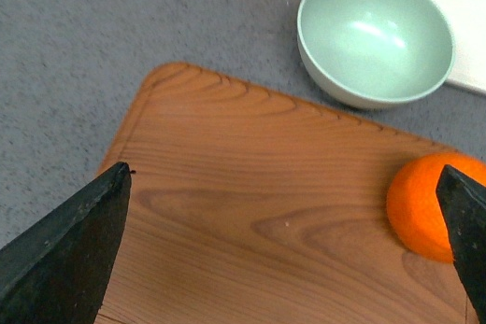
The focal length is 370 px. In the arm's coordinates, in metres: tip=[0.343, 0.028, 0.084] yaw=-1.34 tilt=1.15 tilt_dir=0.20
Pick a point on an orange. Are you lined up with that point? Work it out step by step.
Orange: pixel (412, 195)
Where the gripper would land if lowered straight down: (237, 298)
Error right in the image ≈ 0.112 m
Error up in the image ≈ 0.055 m
Image right, in the arm's axes = (cos(yaw), sin(yaw)) = (cos(-1.34), sin(-1.34)) = (0.229, -0.973)
Image up, in the arm's axes = (-sin(yaw), cos(yaw)) = (0.973, 0.229)
Move = error right × image right + error up × image up = 0.112 × (0.229, -0.973) + 0.055 × (0.973, 0.229) = (0.079, -0.096) m
Target = tip + move = (0.343, 0.028) + (0.079, -0.096) = (0.422, -0.068) m
Length of the move = √(0.079² + (-0.096)²) = 0.124 m
Lined up (within 0.02 m)? 0.124 ≥ 0.02, so no
